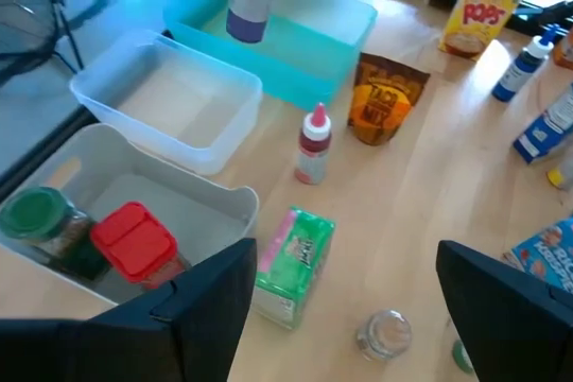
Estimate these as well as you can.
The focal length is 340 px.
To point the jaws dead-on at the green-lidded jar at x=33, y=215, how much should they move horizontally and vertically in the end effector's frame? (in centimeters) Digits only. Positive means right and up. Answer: -22.1, -4.7
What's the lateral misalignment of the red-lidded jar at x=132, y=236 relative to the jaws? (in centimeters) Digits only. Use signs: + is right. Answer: -16.2
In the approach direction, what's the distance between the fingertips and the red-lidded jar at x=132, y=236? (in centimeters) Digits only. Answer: 15.8
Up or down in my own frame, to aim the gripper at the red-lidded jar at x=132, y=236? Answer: down
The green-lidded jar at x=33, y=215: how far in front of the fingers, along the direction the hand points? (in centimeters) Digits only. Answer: 13.6
